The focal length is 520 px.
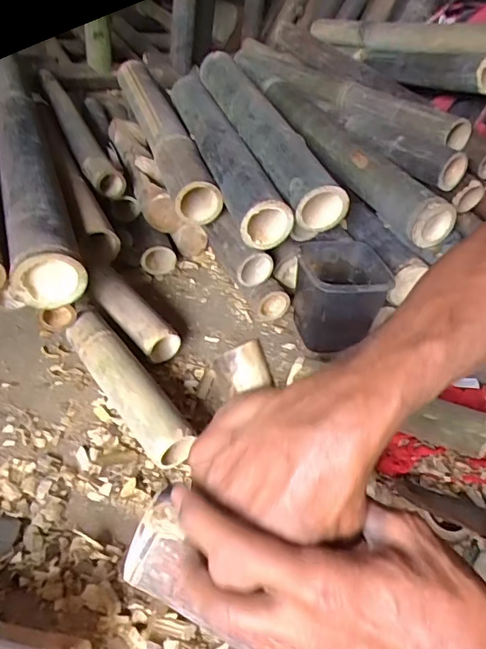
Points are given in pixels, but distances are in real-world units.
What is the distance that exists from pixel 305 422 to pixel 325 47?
106.2 cm

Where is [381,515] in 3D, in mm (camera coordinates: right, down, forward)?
(75, 103, 277)

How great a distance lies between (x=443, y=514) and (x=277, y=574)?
0.363 m

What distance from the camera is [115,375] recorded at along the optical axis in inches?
23.26

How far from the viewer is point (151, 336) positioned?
0.656 metres

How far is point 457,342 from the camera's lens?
0.266 meters

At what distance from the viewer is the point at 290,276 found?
0.797 metres

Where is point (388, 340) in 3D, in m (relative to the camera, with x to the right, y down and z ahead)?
(0.078, 0.009, 0.278)

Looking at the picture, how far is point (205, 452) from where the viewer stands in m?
0.290

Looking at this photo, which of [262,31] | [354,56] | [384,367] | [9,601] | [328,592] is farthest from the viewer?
[262,31]

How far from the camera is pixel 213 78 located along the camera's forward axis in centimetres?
94.0

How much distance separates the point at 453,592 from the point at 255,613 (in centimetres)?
9.7

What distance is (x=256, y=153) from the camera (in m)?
0.776

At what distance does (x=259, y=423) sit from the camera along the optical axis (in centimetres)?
27.6

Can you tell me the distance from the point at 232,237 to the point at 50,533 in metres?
0.443

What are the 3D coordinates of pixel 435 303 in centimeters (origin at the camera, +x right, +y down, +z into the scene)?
(10.4, -1.1, 27.9)

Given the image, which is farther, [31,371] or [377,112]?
[377,112]

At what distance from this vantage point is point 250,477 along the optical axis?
270mm

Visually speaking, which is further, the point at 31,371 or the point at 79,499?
the point at 31,371

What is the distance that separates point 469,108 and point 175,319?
2.081 feet

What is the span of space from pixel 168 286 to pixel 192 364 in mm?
177

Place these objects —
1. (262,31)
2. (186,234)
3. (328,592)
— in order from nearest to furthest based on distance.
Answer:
(328,592)
(186,234)
(262,31)

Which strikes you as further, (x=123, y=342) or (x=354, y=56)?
(x=354, y=56)
